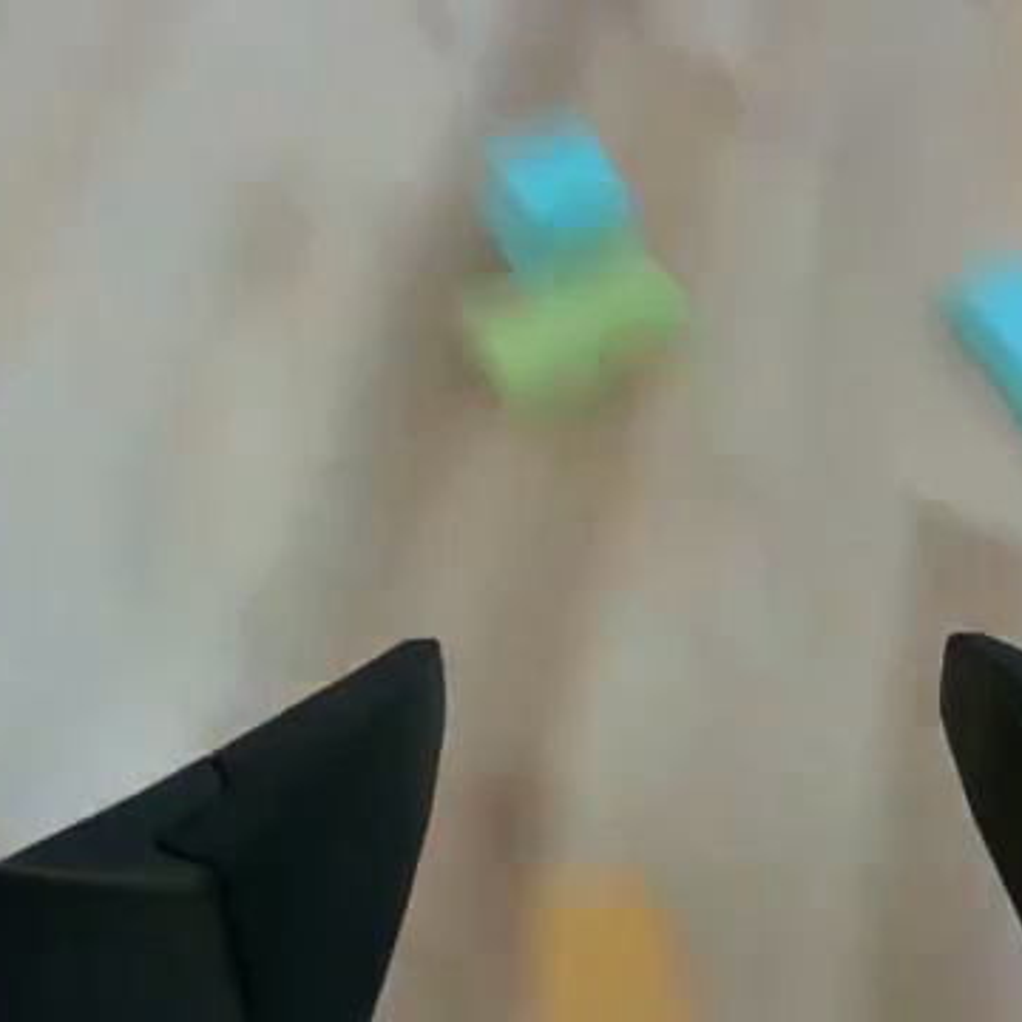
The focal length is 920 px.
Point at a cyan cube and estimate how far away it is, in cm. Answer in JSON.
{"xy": [557, 197], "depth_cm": 25.6}
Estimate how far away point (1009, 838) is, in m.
0.09
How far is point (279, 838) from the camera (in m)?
0.07
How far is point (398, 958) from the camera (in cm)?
21.3
